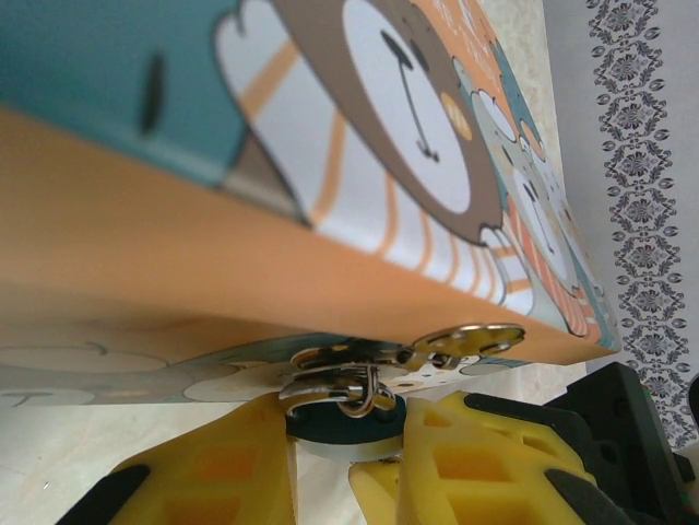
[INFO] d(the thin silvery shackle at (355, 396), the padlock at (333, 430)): 1.0cm.
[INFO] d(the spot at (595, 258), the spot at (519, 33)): 32.3cm.
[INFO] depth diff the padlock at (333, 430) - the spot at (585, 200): -49.8cm.
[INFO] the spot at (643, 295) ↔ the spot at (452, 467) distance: 61.7cm.
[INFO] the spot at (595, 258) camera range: 58.5cm.
